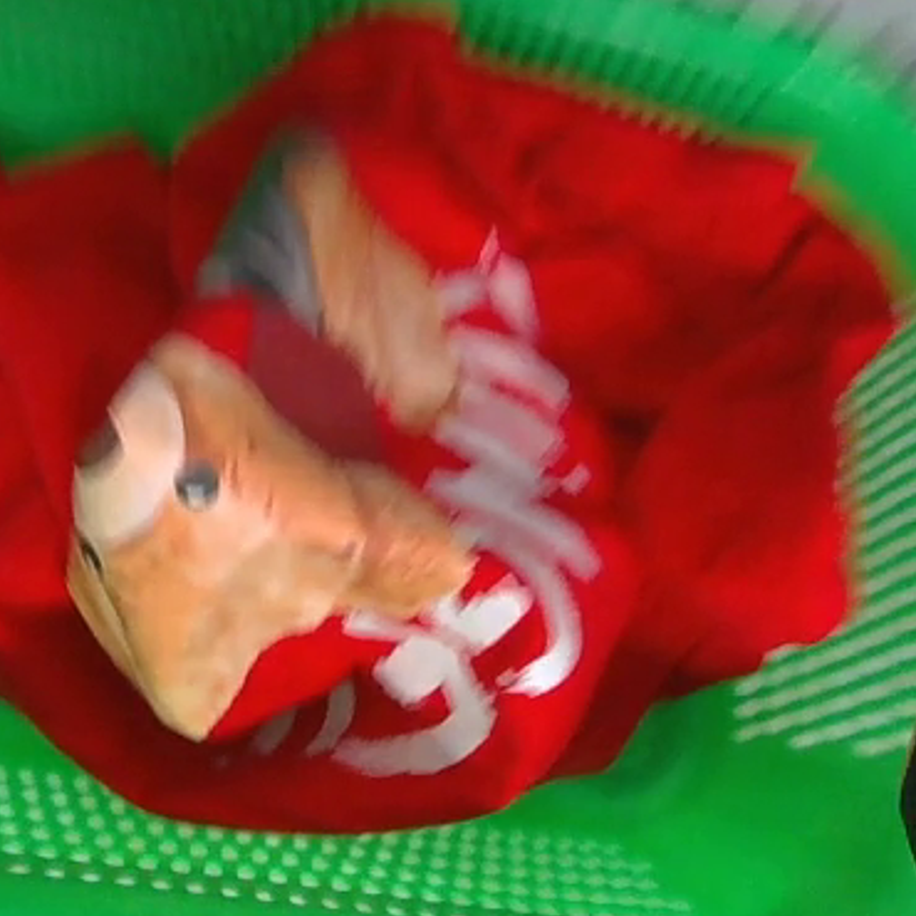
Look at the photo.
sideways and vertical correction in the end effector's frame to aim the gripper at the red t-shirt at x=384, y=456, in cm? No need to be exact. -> 1 left, then 4 down
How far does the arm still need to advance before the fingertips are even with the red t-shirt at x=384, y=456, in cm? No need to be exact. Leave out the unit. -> 12
